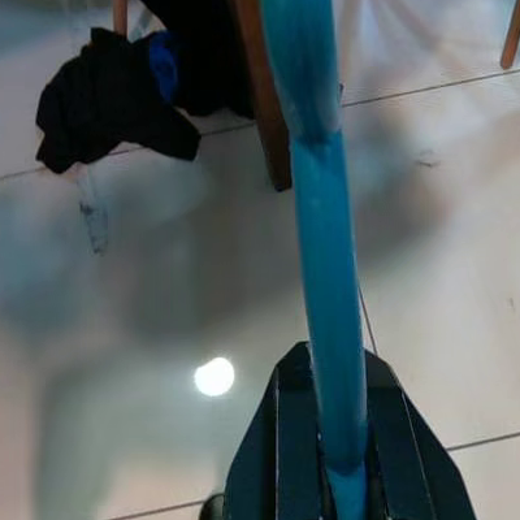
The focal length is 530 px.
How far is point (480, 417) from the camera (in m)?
0.71
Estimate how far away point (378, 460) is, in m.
0.07
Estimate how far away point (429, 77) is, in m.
0.93
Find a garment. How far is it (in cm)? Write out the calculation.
Location: (103, 100)
Edge pixels: (106, 30), (117, 143)
Apparent size = √((117 - 106)² + (143 - 30)²) = 114 px
Real size ≈ 21.0 cm
Depth = focal length · real size / apparent size = 530 · 21.0 / 114 = 97.6 cm
